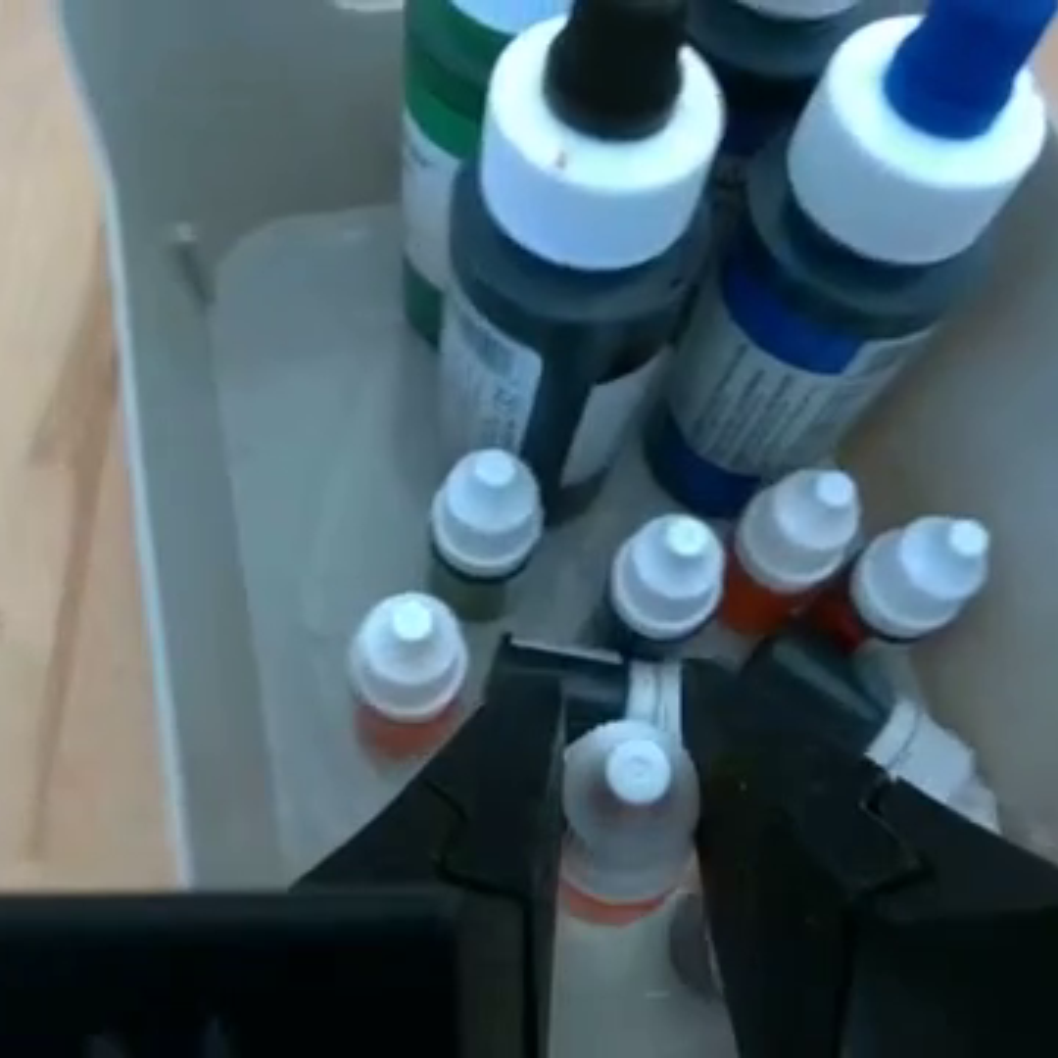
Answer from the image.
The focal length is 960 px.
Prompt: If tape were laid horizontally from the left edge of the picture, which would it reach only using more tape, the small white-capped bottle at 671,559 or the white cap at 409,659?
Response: The small white-capped bottle.

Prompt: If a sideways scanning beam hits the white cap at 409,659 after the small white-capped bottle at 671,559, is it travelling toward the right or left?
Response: Left.

